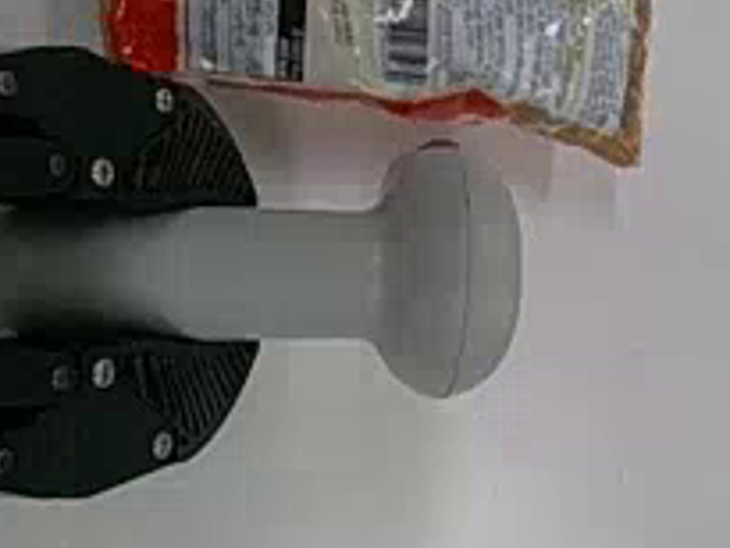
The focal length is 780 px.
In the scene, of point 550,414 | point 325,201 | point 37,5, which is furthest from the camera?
point 550,414

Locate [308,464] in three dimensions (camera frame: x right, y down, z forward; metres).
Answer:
(-0.020, 0.070, 0.293)

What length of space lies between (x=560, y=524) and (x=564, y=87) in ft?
0.65

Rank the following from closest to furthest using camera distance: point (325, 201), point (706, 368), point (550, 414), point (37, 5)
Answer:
point (37, 5), point (325, 201), point (550, 414), point (706, 368)

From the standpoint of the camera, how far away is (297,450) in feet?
0.96

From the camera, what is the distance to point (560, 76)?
0.893 ft

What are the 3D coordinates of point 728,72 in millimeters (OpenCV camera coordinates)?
(203, -113, 404)

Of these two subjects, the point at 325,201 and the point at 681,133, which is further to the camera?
the point at 681,133

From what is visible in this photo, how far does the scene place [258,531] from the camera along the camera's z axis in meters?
0.28

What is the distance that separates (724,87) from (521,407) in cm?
21.9

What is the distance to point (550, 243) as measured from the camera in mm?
345

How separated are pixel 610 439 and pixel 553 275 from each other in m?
0.09

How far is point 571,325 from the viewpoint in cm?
35.0

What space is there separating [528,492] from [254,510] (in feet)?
0.41

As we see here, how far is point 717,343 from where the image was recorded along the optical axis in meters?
0.40

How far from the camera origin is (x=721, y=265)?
40.0 cm

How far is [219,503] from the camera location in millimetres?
279

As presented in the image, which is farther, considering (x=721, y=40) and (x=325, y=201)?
(x=721, y=40)

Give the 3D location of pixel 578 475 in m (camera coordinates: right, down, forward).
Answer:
(0.100, 0.094, 0.351)

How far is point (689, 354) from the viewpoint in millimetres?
388

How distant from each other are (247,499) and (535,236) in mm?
162

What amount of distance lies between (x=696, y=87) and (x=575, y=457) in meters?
0.21
